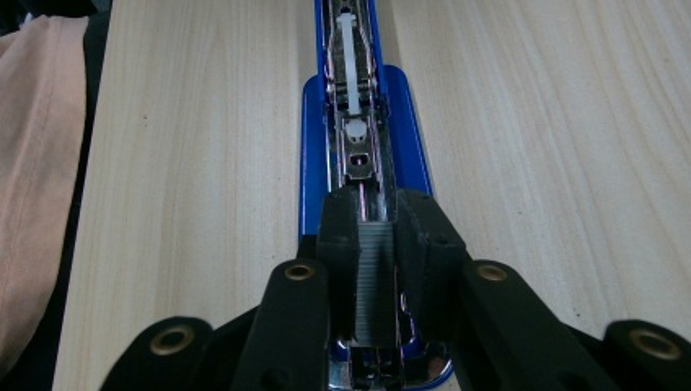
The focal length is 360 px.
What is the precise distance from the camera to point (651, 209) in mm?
139

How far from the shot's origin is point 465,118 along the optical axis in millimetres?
160

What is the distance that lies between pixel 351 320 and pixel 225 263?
0.092 metres

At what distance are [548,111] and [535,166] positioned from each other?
2.8cm

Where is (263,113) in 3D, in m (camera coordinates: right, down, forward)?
(-0.040, -0.040, 0.174)

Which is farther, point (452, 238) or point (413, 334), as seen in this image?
point (413, 334)

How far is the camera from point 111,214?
16.8 cm

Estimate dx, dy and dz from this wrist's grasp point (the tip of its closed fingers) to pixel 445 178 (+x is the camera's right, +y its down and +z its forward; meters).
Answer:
(0.035, -0.014, 0.040)

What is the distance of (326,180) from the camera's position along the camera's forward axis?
13.9cm

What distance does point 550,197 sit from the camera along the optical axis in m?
0.145

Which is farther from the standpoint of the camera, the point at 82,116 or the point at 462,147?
the point at 82,116

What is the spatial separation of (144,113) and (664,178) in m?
0.240

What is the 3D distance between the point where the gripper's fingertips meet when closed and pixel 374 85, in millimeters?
54

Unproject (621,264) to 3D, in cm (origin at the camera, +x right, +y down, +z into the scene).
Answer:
(10.6, 2.7, 13.4)

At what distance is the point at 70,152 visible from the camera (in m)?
0.188

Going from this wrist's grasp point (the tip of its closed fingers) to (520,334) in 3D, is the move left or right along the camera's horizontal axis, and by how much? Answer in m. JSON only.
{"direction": "right", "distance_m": 0.018}

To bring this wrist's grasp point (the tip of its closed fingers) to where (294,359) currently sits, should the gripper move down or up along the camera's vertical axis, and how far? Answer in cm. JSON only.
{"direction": "down", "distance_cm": 1.7}

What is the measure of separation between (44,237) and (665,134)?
282mm

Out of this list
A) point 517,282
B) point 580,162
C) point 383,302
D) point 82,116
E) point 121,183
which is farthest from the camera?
point 82,116

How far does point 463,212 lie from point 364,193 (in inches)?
2.30

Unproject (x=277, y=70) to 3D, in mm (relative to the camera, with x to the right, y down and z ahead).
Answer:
(-34, -64, 181)

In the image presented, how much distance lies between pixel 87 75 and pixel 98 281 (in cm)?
13.8

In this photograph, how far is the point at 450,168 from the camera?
0.505 ft

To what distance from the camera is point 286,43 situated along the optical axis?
186mm

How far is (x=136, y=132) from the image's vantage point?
0.593ft

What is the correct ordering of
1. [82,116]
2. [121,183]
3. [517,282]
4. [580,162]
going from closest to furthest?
1. [517,282]
2. [580,162]
3. [121,183]
4. [82,116]

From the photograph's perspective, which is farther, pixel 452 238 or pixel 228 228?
pixel 228 228
